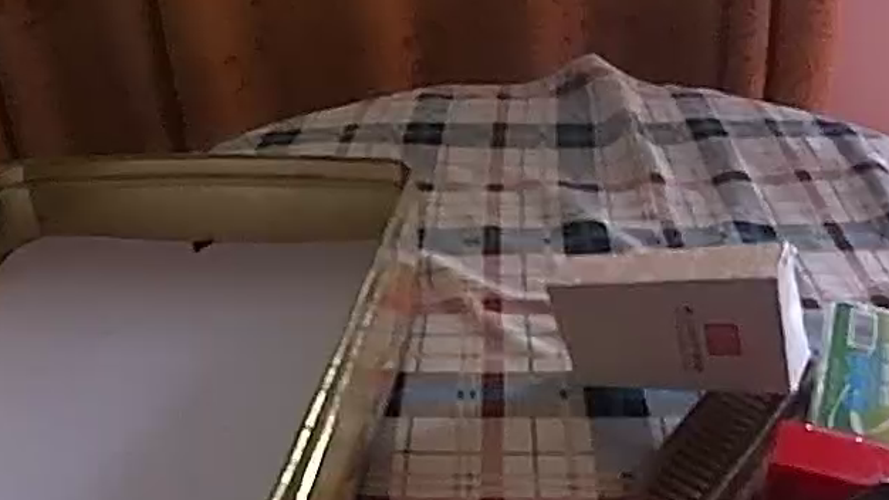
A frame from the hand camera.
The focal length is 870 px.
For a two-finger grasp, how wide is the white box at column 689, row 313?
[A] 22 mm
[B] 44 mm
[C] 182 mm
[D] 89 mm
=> B
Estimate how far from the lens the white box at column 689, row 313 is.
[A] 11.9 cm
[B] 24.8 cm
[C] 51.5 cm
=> B
